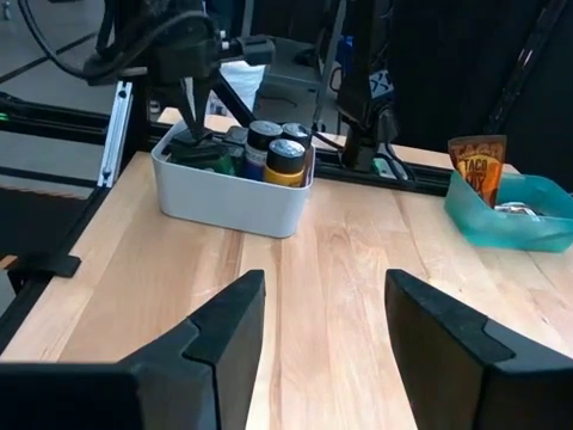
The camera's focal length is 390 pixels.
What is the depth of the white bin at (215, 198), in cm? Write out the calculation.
True span ≈ 17.9 cm
Edge pixels: (154, 165), (307, 195)
Span in pixels = √((307 - 154)² + (195 - 165)²) = 156 px
Distance from the camera = focal length · true span / span in pixels = 390 · 17.9 / 156 = 44.7 cm
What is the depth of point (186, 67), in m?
0.338
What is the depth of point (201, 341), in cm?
6.5
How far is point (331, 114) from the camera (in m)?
3.039
